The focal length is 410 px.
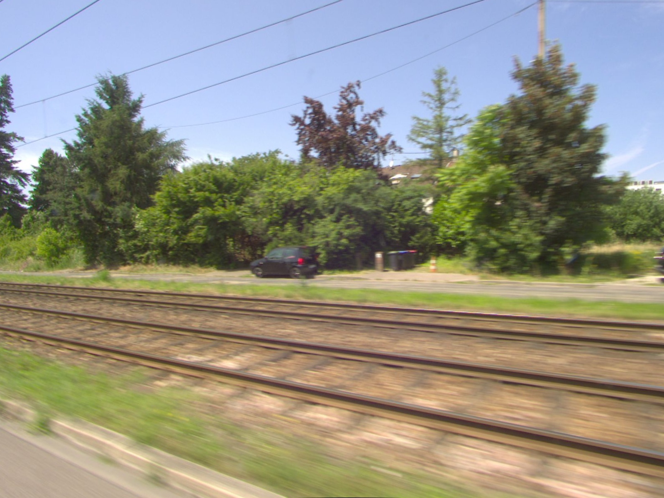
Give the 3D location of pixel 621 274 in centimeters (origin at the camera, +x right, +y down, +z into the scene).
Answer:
(1062, 91, 1450)

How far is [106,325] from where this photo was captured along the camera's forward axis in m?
8.59

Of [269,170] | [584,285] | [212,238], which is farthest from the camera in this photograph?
[269,170]

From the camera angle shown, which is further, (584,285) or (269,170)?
(269,170)

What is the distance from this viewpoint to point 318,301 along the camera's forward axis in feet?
35.6

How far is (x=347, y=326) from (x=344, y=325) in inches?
5.8

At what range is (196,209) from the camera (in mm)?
26047

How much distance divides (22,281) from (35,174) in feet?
206

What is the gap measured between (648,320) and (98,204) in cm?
3393

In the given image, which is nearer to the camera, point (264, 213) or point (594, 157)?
point (594, 157)

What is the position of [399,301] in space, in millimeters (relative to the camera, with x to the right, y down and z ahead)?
(1638, 1239, 9831)

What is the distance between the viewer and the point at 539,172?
1474 cm

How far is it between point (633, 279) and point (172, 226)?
24.9 meters

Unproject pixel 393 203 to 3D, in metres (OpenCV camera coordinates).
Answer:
(3.69, -2.61, 24.24)

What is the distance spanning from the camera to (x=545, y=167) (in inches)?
562

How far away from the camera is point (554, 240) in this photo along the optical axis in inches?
605

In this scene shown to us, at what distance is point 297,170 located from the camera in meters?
25.8

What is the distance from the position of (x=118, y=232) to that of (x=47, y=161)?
50980 millimetres

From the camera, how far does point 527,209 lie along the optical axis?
51.5ft

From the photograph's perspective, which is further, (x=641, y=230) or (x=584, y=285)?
(x=641, y=230)

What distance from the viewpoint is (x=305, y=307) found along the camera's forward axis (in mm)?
10131

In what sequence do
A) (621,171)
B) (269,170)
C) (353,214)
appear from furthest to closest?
1. (269,170)
2. (353,214)
3. (621,171)

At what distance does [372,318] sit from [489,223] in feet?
38.0
